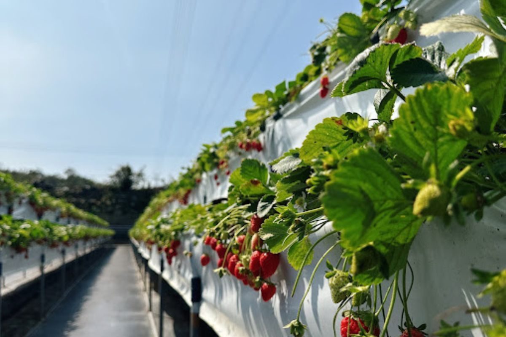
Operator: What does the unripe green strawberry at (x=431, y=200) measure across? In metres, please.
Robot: 0.023 m
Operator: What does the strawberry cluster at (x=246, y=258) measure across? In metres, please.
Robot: 0.136 m
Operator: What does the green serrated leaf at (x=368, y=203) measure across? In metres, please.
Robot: 0.071 m
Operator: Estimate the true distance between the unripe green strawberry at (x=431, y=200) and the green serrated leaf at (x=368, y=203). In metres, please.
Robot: 0.046 m
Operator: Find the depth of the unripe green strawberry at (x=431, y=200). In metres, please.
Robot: 0.428 m
